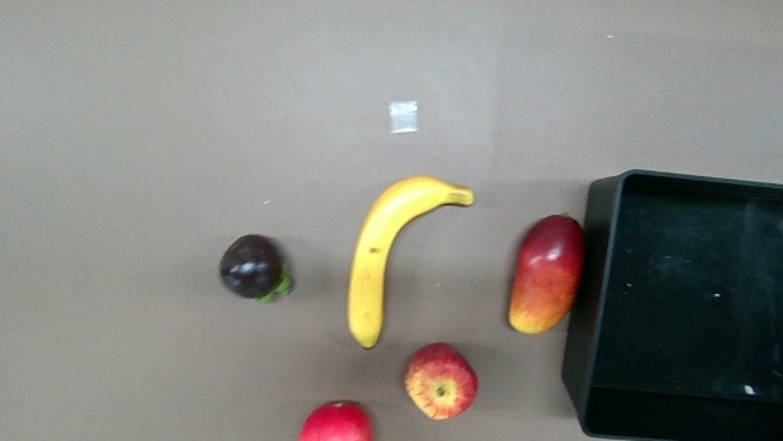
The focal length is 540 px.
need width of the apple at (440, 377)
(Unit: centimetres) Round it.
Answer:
~7 centimetres.
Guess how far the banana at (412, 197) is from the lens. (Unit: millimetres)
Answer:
~509 millimetres.
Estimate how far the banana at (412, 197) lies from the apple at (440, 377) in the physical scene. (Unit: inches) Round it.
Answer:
~7 inches.
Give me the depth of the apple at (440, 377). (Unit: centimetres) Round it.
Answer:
~52 centimetres.
